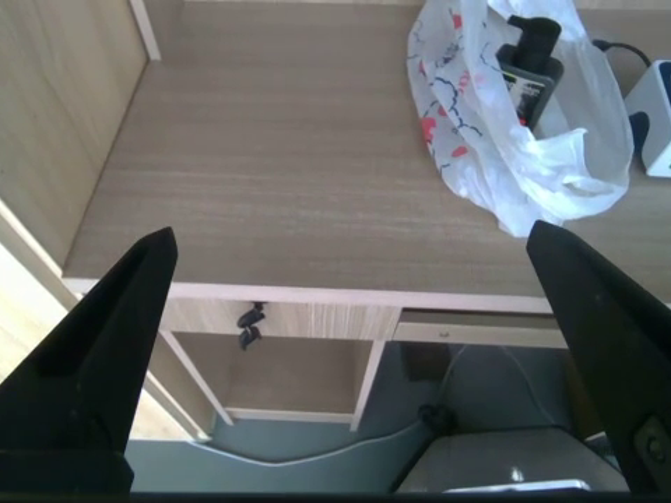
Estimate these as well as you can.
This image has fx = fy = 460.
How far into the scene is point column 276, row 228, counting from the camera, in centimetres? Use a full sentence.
From the viewpoint of this photo, point column 276, row 228 is 44.0 centimetres away.
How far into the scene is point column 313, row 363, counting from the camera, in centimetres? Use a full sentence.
From the viewpoint of this photo, point column 313, row 363 is 98.2 centimetres away.
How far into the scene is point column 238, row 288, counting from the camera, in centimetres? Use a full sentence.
From the viewpoint of this photo, point column 238, row 288 is 40.5 centimetres away.
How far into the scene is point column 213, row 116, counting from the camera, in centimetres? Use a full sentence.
From the viewpoint of this photo, point column 213, row 116 is 52.6 centimetres away.
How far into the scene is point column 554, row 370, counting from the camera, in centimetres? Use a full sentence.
From the viewpoint of this photo, point column 554, row 370 is 111.6 centimetres away.
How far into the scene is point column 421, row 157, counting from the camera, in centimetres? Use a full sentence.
From the viewpoint of this photo, point column 421, row 157 is 50.6 centimetres away.
